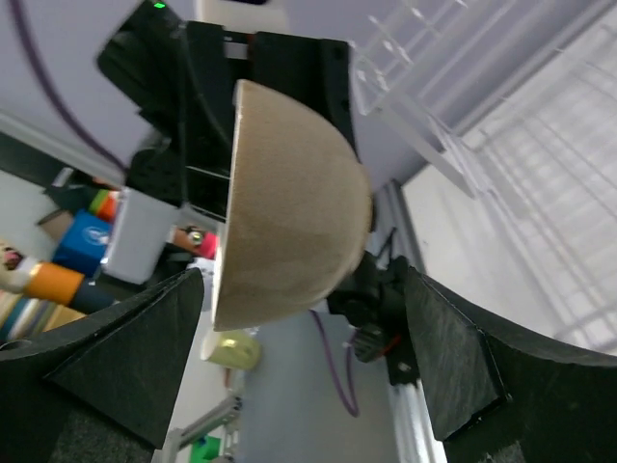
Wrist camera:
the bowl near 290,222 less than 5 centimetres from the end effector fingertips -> Yes
